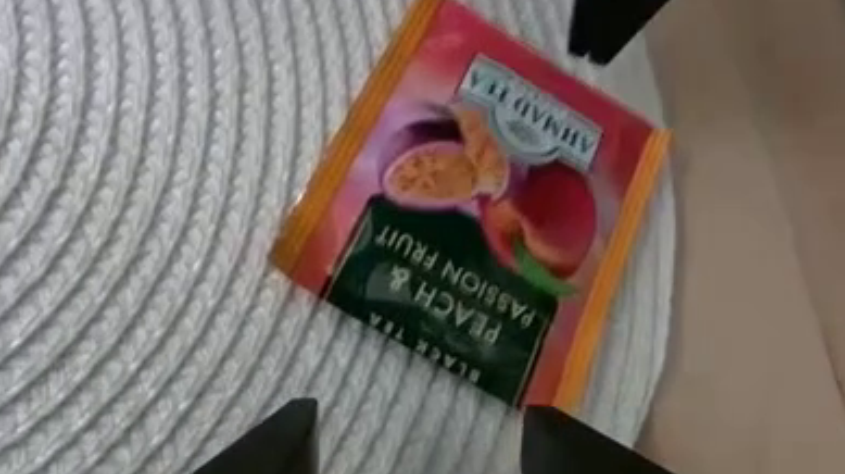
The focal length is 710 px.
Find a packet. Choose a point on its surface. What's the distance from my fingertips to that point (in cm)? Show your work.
Where the fingertips would meet: at (437, 440), depth ≈ 11.0 cm
Packet: at (461, 227), depth ≈ 14.3 cm
Ahead = object depth − fingertip depth = 14.3 − 11.0 = 3.3 cm
Right of the fingertips ≈ 0.8 cm
Down from the fingertips ≈ -3.7 cm
Total distance = √(ahead² + right² + down²) = √(3.3² + 0.8² + (-3.7)²) = 5.0 cm
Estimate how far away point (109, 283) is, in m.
0.124
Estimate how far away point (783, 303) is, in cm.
17.3
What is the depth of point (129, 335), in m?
0.124
